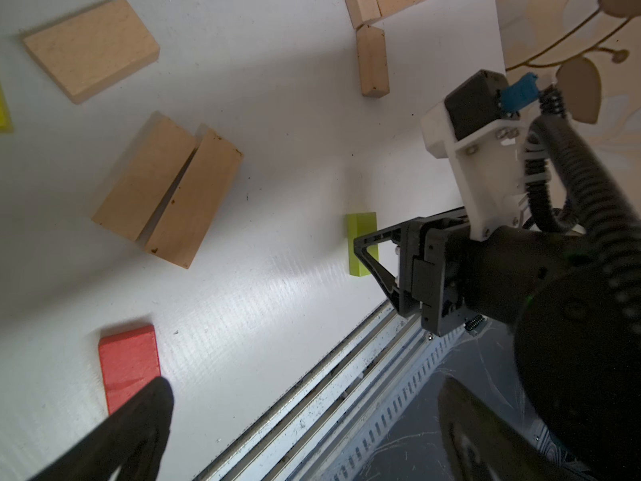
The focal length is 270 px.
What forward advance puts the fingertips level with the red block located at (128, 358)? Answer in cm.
5
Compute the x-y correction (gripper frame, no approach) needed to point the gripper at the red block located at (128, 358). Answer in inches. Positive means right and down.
-4, 2
